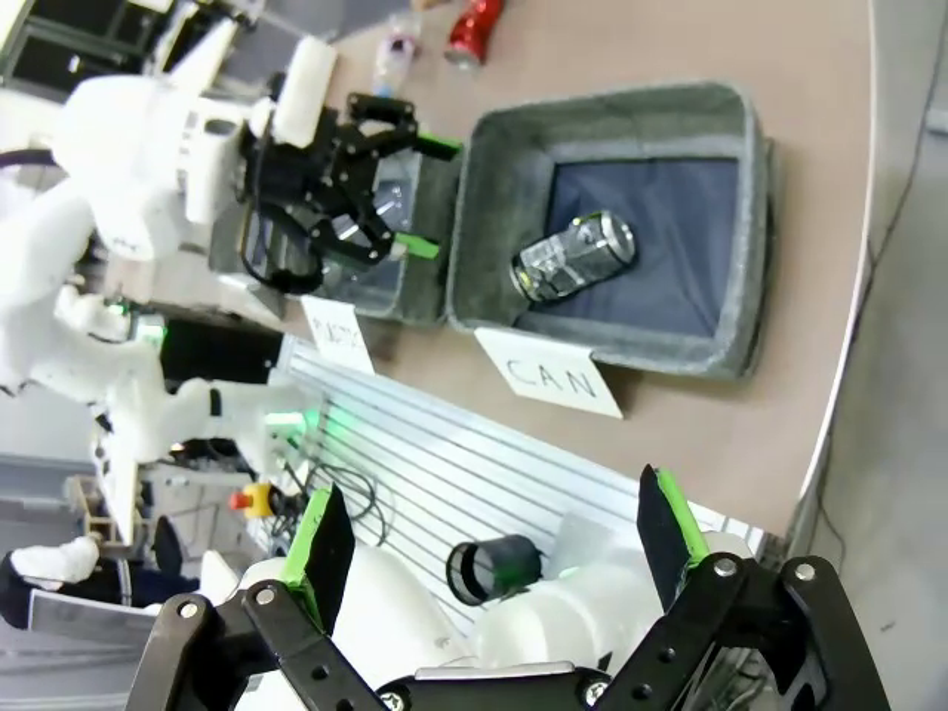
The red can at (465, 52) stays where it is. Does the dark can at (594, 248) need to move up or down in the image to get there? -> up
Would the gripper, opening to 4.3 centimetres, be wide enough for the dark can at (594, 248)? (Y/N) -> N.
